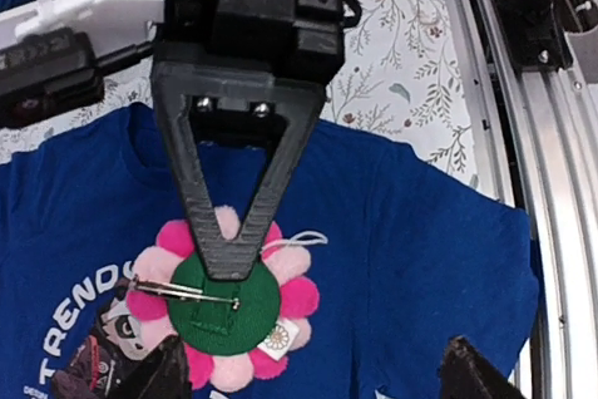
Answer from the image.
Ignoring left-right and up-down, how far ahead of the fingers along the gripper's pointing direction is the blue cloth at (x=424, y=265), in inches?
7.5
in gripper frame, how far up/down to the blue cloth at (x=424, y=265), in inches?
5.5 down
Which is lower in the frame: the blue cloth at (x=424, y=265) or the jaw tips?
the jaw tips
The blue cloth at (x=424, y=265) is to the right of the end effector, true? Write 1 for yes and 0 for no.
1
